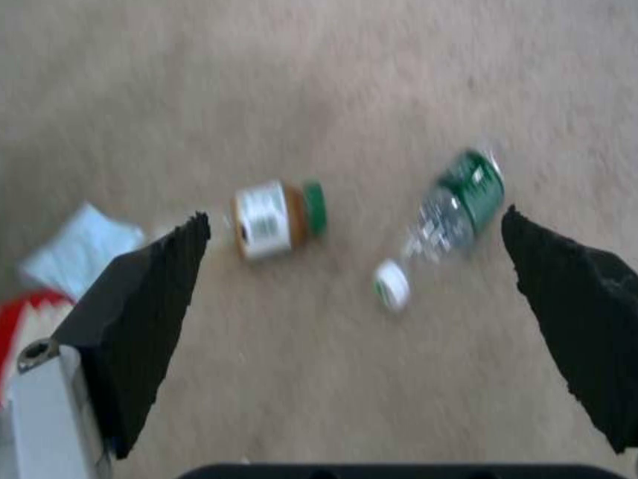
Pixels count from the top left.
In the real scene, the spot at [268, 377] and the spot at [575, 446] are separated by 275 millimetres, point to point.
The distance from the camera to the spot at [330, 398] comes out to 336 millimetres.
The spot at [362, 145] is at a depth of 454 millimetres.
